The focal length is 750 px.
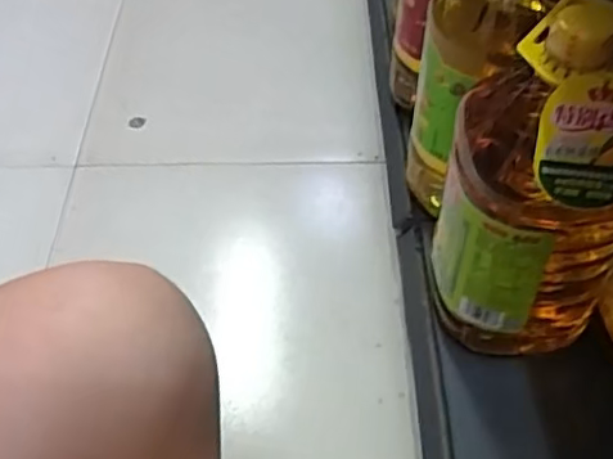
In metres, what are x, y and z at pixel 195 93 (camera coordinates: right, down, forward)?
(-0.192, -0.236, 1.281)

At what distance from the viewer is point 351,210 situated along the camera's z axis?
3.662 feet

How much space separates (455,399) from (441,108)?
28.7 centimetres

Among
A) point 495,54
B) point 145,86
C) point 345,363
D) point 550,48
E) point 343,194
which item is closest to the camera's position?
point 550,48

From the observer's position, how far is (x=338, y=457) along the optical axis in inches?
33.40

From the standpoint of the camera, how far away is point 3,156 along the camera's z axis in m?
1.184

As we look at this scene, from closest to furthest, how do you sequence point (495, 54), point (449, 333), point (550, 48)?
1. point (550, 48)
2. point (495, 54)
3. point (449, 333)

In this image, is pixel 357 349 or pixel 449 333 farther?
pixel 357 349

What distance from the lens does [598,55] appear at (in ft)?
1.726

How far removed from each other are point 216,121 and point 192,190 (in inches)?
5.57

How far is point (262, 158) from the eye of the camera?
114.5 centimetres

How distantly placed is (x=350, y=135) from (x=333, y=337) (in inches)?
14.16

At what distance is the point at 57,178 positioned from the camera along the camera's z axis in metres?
1.164

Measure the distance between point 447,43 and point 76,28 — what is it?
0.991m

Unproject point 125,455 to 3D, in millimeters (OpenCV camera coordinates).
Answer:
(-82, 103, 342)

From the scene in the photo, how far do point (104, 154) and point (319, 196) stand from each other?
0.356 meters

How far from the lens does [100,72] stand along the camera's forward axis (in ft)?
4.428

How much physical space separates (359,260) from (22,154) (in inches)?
22.35

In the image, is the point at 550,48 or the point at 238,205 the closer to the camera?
the point at 550,48

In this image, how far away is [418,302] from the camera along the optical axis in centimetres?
83.6

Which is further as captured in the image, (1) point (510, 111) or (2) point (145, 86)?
(2) point (145, 86)

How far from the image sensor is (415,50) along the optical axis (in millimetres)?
892

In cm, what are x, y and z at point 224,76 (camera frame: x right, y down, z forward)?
(-14.8, -27.5, 133.0)
